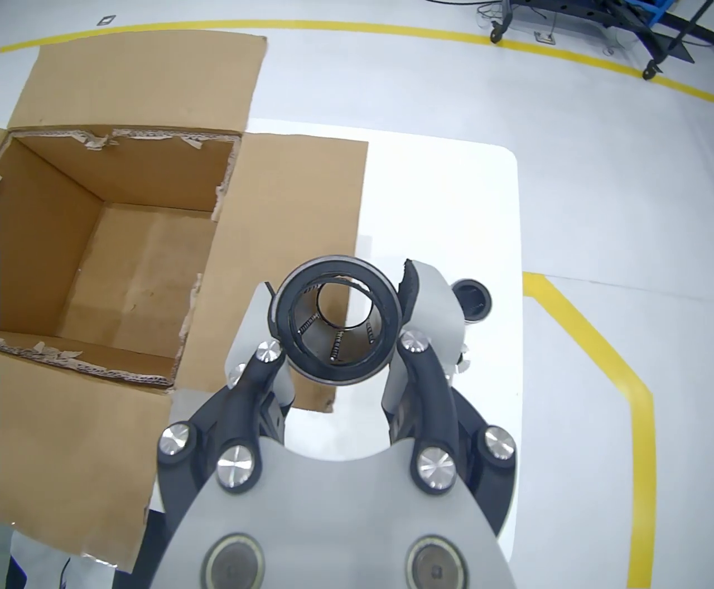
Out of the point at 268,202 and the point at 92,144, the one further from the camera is the point at 92,144.
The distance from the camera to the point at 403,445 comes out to 0.06 m.
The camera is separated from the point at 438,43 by 1.42 m.
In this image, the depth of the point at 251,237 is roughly 0.22 m.
